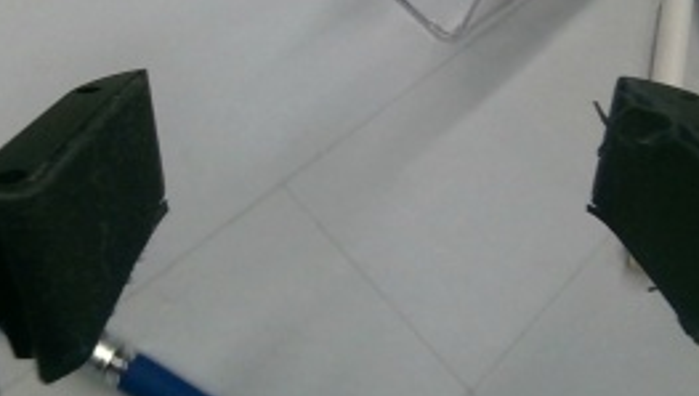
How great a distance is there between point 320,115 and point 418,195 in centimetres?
4.7

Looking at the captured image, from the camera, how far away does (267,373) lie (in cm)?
17.8

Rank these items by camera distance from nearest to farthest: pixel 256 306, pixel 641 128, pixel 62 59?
pixel 641 128 < pixel 256 306 < pixel 62 59

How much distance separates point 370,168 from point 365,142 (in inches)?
0.44

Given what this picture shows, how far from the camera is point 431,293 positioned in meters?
0.196

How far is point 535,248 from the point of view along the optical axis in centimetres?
20.8

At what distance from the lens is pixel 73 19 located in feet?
0.712

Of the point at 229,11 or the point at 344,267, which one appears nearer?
the point at 344,267

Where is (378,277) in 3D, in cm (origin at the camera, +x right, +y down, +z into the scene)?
(1.0, 2.6, 19.5)

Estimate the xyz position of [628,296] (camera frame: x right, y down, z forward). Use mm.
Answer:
(98, 34, 206)

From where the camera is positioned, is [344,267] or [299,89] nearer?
[344,267]

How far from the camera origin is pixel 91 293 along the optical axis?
0.081m

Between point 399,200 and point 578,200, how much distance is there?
6.9cm

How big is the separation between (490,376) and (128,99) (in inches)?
5.69

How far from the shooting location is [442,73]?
233 mm

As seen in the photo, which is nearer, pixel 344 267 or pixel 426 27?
pixel 344 267

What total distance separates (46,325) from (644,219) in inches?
3.46

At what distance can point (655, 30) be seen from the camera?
26.0cm

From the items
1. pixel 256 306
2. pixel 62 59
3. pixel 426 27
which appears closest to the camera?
pixel 256 306

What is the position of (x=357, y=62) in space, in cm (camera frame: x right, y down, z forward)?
(0.3, -5.4, 22.9)

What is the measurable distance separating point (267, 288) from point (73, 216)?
0.378 feet

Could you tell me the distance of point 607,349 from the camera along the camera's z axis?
0.197 m

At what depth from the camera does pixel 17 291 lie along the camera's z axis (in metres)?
0.073
